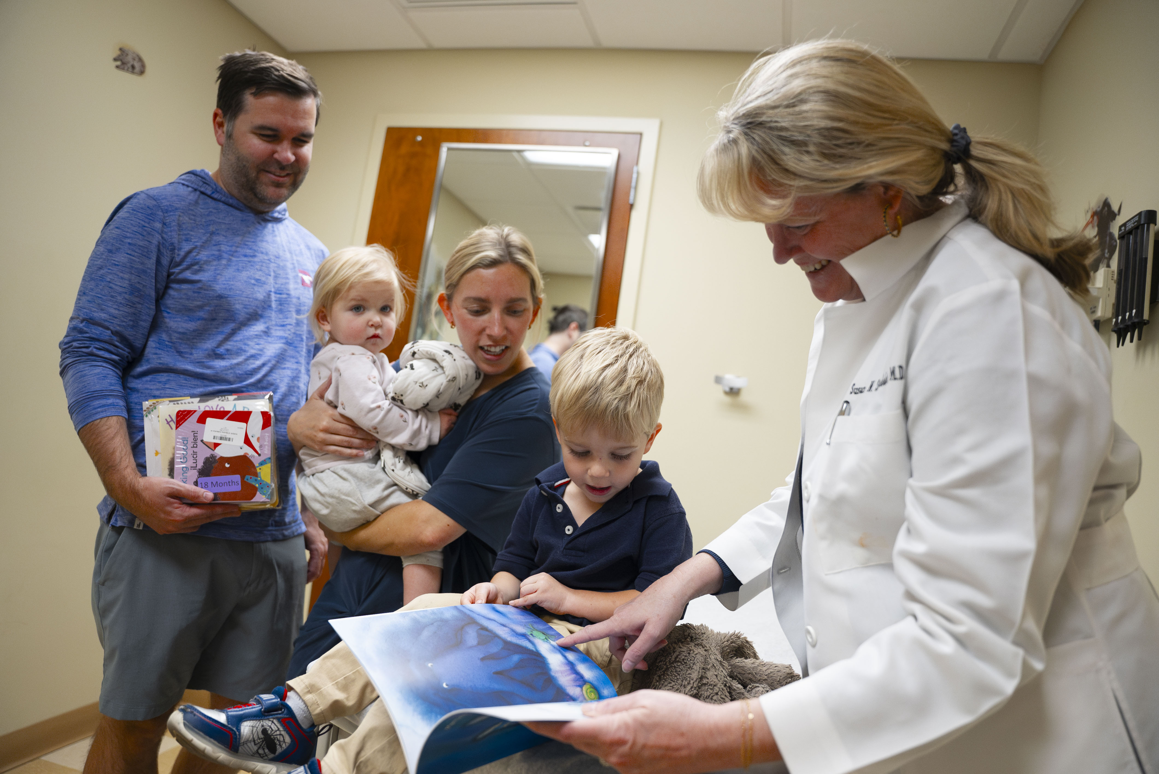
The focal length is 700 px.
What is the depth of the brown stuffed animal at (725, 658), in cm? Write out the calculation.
Endpoints: (648, 654), (799, 678)
Real span ≈ 22.6 cm
Span in the image = √((799 − 648)² + (678 − 654)²) = 153 px
Depth = focal length × real span ÷ span in the image = 700 × 22.6 ÷ 153 = 103.4 cm
